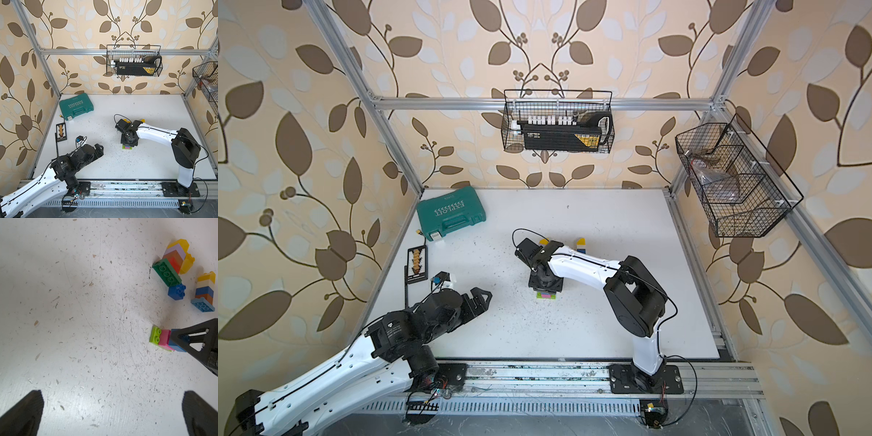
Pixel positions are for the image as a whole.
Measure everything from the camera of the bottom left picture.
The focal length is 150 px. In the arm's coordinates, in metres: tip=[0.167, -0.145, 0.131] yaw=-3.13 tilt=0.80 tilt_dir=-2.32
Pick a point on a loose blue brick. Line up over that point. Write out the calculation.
Loose blue brick: pixel (176, 291)
Going straight down, the gripper lands at: (59, 363)
Offset right in the image ≈ 0.237 m
Offset up in the image ≈ 0.118 m
Image right, in the arm's axes = (cos(yaw), sin(yaw)) = (cos(-3.13), sin(-3.13)) = (-1.000, -0.012)
Image up, in the arm's axes = (-sin(yaw), cos(yaw)) = (0.012, -1.000)
Move = offset right × image right + offset up × image up = 0.237 × (-1.000, -0.012) + 0.118 × (0.012, -1.000) = (-0.236, -0.121) m
Target = tip + move = (0.167, -0.145) + (-0.236, -0.121) = (-0.069, -0.266) m
Length of the move = √((-0.236)² + (-0.121)²) = 0.265 m
Lined up before the move (within 0.02 m)? 0.265 ≥ 0.02, so no
